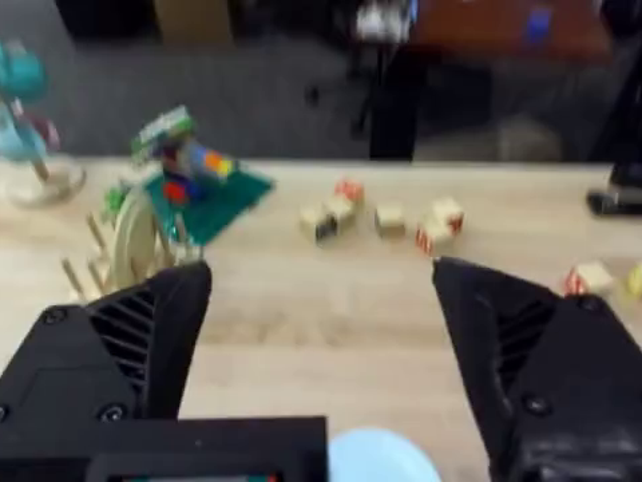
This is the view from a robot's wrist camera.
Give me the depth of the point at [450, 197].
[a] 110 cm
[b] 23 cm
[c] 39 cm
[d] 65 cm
[d] 65 cm
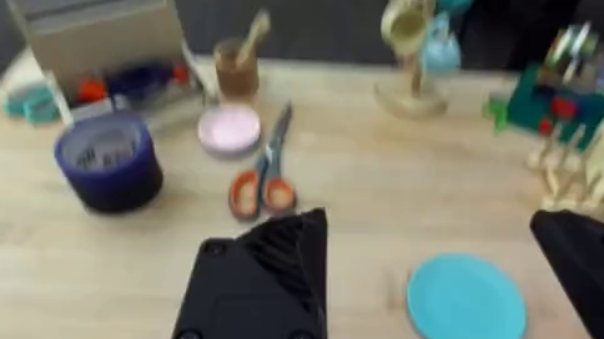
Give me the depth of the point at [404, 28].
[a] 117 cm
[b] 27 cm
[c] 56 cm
[c] 56 cm
